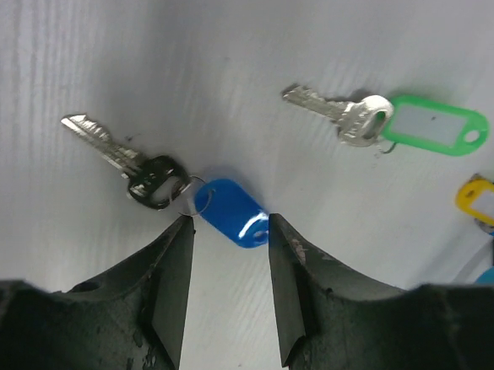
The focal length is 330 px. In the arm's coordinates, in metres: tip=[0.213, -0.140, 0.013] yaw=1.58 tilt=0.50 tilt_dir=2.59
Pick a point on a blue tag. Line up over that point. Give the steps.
Blue tag: pixel (230, 208)
Spot straight below the gripper: (228, 220)
Offset right in the image ≈ 0.001 m
Offset up in the image ≈ 0.006 m
Image right, in the arm's axes = (cos(yaw), sin(yaw)) = (cos(1.58), sin(1.58)) = (-0.009, 1.000)
Image up, in the arm's axes = (-sin(yaw), cos(yaw)) = (-1.000, -0.009)
Move = offset right × image right + offset up × image up = 0.001 × (-0.009, 1.000) + 0.006 × (-1.000, -0.009) = (-0.006, 0.001) m
Goal = tip + move = (0.213, -0.140) + (-0.006, 0.001) = (0.207, -0.139) m
Length of the move = √((-0.006)² + 0.001²) = 0.006 m
Lined up before the move (within 0.02 m)? 0.006 < 0.02, so yes
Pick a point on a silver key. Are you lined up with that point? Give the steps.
Silver key: pixel (147, 174)
Spot straight below the gripper: (228, 220)
Offset right in the image ≈ -0.033 m
Offset up in the image ≈ 0.026 m
Image right, in the arm's axes = (cos(yaw), sin(yaw)) = (cos(1.58), sin(1.58)) = (-0.009, 1.000)
Image up, in the arm's axes = (-sin(yaw), cos(yaw)) = (-1.000, -0.009)
Move = offset right × image right + offset up × image up = -0.033 × (-0.009, 1.000) + 0.026 × (-1.000, -0.009) = (-0.026, -0.033) m
Goal = tip + move = (0.213, -0.140) + (-0.026, -0.033) = (0.187, -0.173) m
Length of the move = √((-0.026)² + (-0.033)²) = 0.042 m
Lined up (within 0.02 m)? 0.042 ≥ 0.02, so no
